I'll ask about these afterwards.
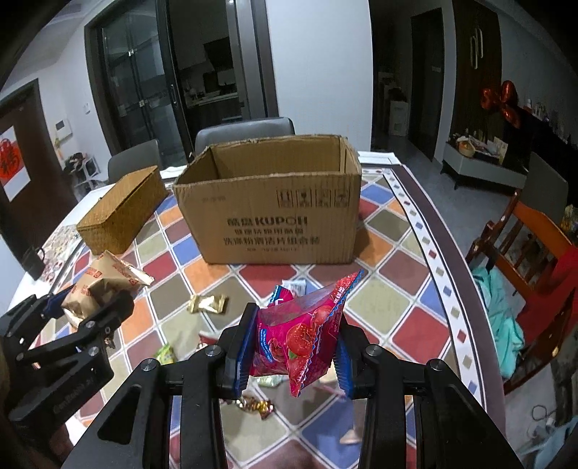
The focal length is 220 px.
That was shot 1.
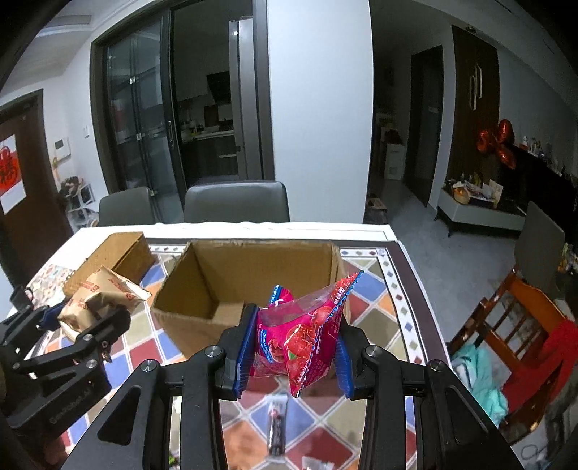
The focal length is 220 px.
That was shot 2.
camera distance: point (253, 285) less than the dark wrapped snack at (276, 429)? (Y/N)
N
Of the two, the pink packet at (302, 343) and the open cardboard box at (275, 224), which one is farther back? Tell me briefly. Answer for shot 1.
The farther one is the open cardboard box.
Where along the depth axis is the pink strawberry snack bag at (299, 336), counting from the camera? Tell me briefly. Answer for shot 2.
Maybe 85 mm.
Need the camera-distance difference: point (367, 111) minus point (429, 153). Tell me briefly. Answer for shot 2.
Looks like -1153 mm.
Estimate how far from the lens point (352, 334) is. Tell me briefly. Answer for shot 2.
The depth is 86 mm.
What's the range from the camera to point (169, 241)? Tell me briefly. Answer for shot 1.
408 mm or so.
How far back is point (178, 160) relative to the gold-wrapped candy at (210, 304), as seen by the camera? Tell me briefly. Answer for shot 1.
Looks like 1313 mm.
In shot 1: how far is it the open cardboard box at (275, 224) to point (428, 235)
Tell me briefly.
I'd say 281 mm.
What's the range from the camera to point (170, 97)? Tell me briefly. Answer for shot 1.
Looks like 1166 mm.
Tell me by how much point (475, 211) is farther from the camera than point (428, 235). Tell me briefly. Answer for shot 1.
Roughly 1167 mm.
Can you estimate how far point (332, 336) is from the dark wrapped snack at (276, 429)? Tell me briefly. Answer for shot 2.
Roughly 243 mm in a straight line.
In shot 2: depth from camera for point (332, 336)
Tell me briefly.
It's 86 mm away.
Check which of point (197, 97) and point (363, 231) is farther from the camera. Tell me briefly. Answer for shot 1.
The farther one is point (197, 97).
